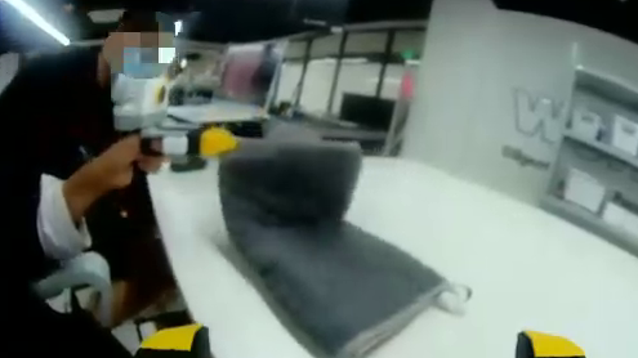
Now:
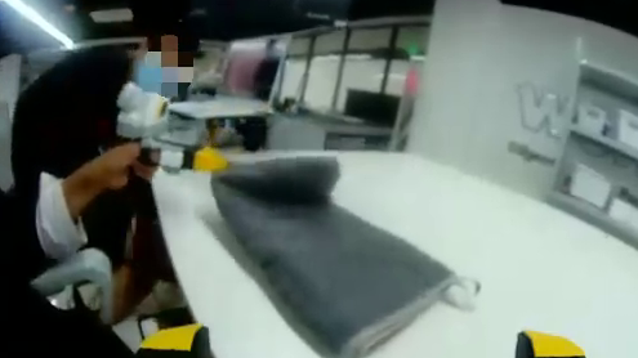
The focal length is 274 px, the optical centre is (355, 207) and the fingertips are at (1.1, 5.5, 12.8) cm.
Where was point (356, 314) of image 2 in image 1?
[353, 319]
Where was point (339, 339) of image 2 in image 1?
[335, 343]
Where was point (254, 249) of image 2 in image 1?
[253, 256]
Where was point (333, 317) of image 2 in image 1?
[331, 321]
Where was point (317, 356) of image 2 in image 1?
out of view
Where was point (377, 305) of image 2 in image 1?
[373, 311]
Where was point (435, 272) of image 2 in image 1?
[427, 278]
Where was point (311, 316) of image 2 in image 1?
[308, 320]
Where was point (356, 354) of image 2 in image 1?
out of view
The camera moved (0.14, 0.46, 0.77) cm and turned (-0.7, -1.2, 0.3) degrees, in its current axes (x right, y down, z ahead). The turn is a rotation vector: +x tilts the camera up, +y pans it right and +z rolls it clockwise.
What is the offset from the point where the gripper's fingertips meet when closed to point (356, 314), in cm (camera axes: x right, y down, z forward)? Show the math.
In image 1: (353, 319)
Lens distortion: small
With the camera's turn undone = (353, 319) rotated by (0.7, 1.2, -0.3) degrees = (359, 315)
Shift in x = 359 − 356 = 3 px, too small to triangulate
Depth ≈ 20.7 cm
Right of the camera ≈ 0.1 cm
Down from the camera ≈ 8.6 cm
Offset = (right, down, depth) − fingertips = (0.1, 8.6, 20.7) − (1.1, 5.5, 12.8) = (-1.0, 3.1, 7.9) cm
If I closed now, would that point be between the fingertips? no
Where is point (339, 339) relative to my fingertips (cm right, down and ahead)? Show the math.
In image 1: (335, 343)
Lens distortion: too large to triangulate
Depth ≈ 18.9 cm
Right of the camera ≈ -1.2 cm
Down from the camera ≈ 9.9 cm
Offset = (right, down, depth) − fingertips = (-1.2, 9.9, 18.9) − (1.1, 5.5, 12.8) = (-2.3, 4.4, 6.1) cm
If I closed now, would that point be between the fingertips? no
